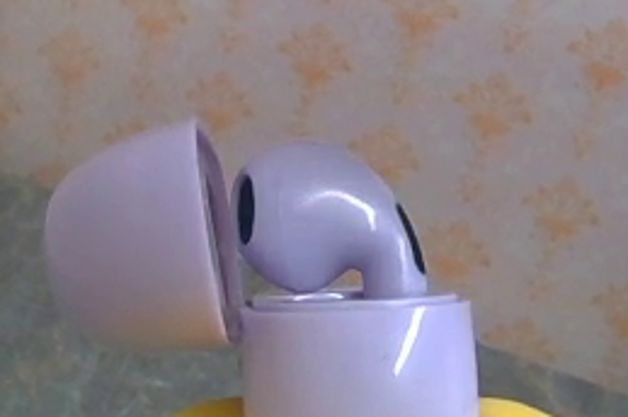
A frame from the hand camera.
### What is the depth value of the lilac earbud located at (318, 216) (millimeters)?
78

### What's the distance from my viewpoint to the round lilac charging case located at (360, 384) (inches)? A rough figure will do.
3

